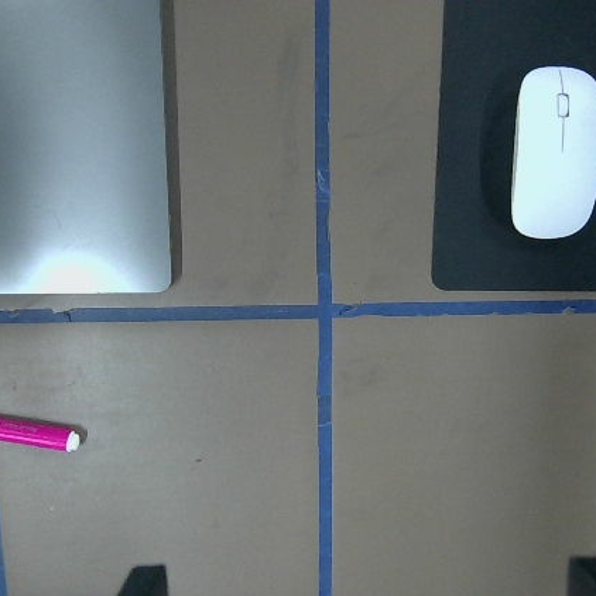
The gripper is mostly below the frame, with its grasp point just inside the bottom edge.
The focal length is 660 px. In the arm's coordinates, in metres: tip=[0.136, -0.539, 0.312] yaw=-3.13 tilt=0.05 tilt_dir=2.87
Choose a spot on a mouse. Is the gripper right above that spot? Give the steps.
Mouse: at (558, 140)
Where the gripper would land: (313, 370)
Gap right in the image: about 0.161 m
Gap up in the image: about 0.152 m
Image right, in the arm's axes = (cos(yaw), sin(yaw)) = (cos(-3.13), sin(-3.13)) = (-1.000, -0.012)
Image up, in the arm's axes = (-sin(yaw), cos(yaw)) = (0.012, -1.000)
Move = gap right * image right + gap up * image up = 0.161 * (-1.000, -0.012) + 0.152 * (0.012, -1.000) = (-0.159, -0.154) m
Goal = tip + move = (0.136, -0.539) + (-0.159, -0.154) = (-0.023, -0.693) m
Length of the move = sqrt((-0.159)^2 + (-0.154)^2) = 0.221 m
Lined up (within 0.02 m)? 0.221 >= 0.02, so no
